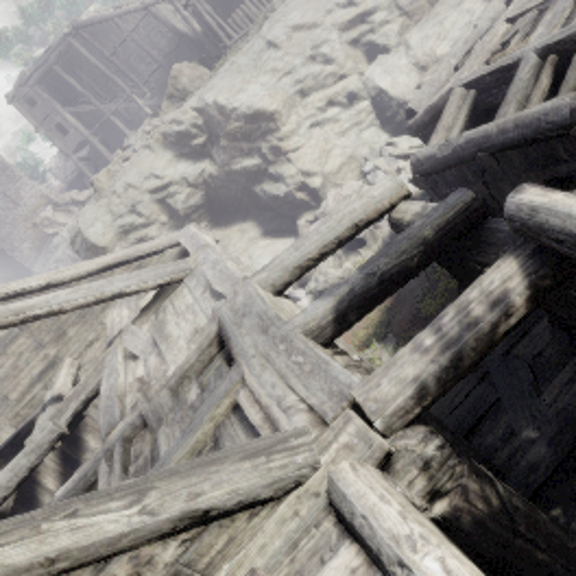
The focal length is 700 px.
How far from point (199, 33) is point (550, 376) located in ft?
129

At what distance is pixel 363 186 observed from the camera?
23.0 metres

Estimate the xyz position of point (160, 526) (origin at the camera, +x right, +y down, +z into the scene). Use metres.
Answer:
(-0.77, 1.49, 4.48)

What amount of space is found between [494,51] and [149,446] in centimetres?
1137

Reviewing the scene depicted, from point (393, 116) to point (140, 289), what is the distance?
13.9 m

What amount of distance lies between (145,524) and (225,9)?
41.6 meters

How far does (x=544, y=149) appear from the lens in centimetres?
1113

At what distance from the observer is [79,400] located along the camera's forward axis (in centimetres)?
1371

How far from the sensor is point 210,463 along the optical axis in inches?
183

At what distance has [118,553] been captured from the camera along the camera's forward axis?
447 centimetres

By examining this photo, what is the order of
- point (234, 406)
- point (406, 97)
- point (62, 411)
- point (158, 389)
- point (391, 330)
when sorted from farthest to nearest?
point (406, 97) → point (391, 330) → point (62, 411) → point (158, 389) → point (234, 406)

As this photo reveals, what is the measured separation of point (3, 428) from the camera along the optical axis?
56.8 feet

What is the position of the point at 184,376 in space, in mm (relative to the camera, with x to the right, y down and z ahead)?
(-1262, 1110, 8994)

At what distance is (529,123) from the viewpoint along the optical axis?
10848 mm

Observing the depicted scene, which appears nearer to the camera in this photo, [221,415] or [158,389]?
[221,415]

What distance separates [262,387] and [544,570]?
275 centimetres

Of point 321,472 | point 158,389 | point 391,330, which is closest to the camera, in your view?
point 321,472

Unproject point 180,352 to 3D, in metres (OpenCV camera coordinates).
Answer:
(-1.45, 0.89, 9.90)

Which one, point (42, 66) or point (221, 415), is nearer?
point (221, 415)

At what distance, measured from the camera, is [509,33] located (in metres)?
14.5

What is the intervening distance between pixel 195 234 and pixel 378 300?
910 centimetres

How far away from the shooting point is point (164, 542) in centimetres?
455

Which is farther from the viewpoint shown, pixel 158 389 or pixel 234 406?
pixel 158 389
